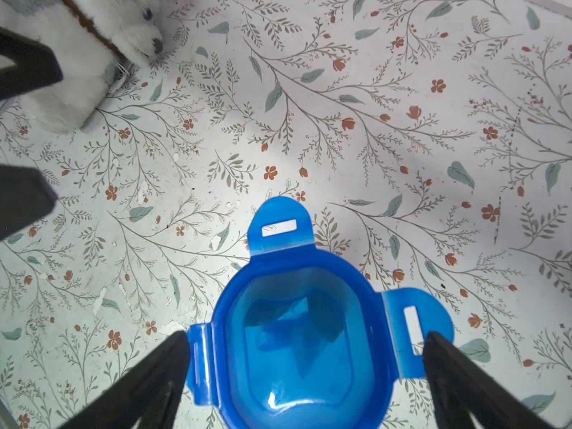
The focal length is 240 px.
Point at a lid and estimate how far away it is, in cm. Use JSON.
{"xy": [303, 352], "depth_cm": 12.0}
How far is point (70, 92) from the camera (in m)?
0.292
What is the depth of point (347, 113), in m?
0.284
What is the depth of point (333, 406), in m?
0.111
